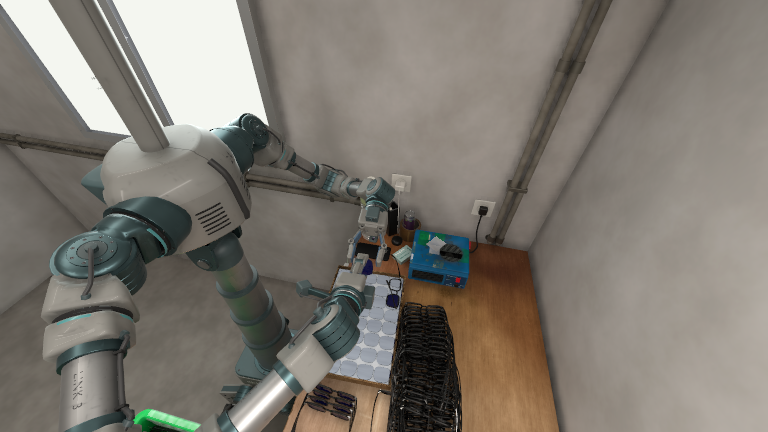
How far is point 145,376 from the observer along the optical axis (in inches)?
61.88

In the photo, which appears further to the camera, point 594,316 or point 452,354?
point 452,354

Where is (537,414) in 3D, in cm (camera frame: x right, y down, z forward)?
(45.1, 58.3, 85.0)

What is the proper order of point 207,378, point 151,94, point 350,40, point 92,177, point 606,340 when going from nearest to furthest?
1. point 92,177
2. point 606,340
3. point 350,40
4. point 151,94
5. point 207,378

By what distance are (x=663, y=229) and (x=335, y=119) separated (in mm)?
1002

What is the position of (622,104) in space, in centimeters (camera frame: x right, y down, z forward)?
(66.9, -31.3, 81.1)

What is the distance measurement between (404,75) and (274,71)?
0.472 m

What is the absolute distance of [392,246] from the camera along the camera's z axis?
4.292 feet

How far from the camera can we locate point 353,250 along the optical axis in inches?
27.66

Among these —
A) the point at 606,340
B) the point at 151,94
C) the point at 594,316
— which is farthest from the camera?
the point at 151,94

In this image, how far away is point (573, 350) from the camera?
0.839 m

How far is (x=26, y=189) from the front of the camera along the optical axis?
182.2 cm

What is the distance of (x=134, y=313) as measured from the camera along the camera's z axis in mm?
463

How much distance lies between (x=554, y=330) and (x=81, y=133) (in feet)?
7.652

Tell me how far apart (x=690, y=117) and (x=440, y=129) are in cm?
62.9

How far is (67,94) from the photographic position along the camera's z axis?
1.314 m

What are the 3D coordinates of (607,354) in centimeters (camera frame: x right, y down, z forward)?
(53.9, 33.4, 69.7)

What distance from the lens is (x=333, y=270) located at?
71.30 inches

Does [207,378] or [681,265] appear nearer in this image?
[681,265]

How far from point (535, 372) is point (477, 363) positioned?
184 mm

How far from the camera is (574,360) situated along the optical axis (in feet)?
2.708

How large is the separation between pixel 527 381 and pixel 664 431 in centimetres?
42.1
